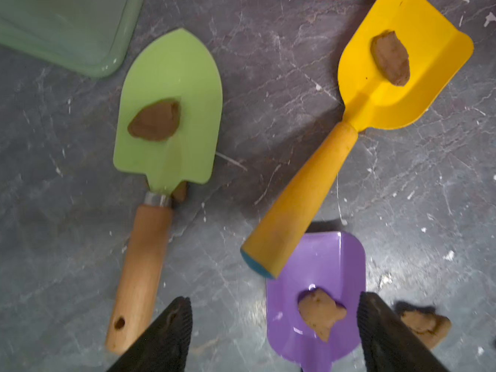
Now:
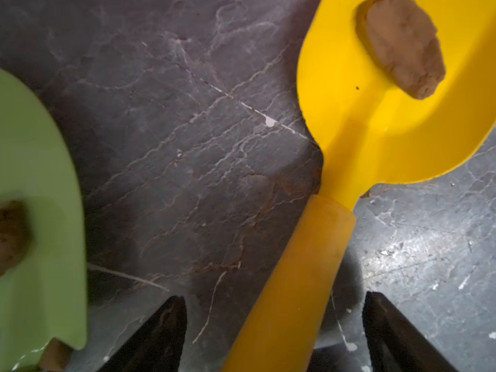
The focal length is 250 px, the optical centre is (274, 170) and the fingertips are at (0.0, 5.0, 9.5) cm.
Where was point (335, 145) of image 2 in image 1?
[351, 102]
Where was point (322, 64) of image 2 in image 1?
[351, 62]
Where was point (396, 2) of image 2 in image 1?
[391, 39]
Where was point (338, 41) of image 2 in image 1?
[360, 52]
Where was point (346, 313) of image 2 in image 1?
[343, 201]
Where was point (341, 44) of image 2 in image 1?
[361, 54]
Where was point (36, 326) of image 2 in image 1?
[174, 172]
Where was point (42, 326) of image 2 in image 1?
[178, 172]
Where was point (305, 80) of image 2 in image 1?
[341, 68]
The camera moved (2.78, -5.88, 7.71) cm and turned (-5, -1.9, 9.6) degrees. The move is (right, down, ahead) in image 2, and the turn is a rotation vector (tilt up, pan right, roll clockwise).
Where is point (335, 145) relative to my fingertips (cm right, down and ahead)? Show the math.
Match in image 1: (351, 102)
Lens distortion: small, but non-square pixels can throw off triangulation
Depth ≈ 9.1 cm
Right of the camera = (x - centre x) × depth / focal length = (335 - 274) × 9.1 / 250 = 2.2 cm
Down from the camera = (y - centre y) × depth / focal length = (145 - 170) × 9.1 / 250 = -0.9 cm
From the fingertips = (right, down, depth) - fingertips = (2.2, -0.9, 9.1) - (0.0, 5.0, 9.5) = (2.2, -5.9, -0.4) cm
Is that point where the fingertips would close? no
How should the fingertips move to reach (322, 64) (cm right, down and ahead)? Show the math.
Match in image 1: (351, 62)
Lens distortion: small, but non-square pixels can throw off triangulation
Depth ≈ 8.7 cm
Right of the camera ≈ 1.7 cm
Down from the camera ≈ -3.5 cm
From the fingertips = (right, down, depth) - fingertips = (1.7, -3.5, 8.7) - (0.0, 5.0, 9.5) = (1.7, -8.5, -0.8) cm
Is that point where the fingertips would close? no
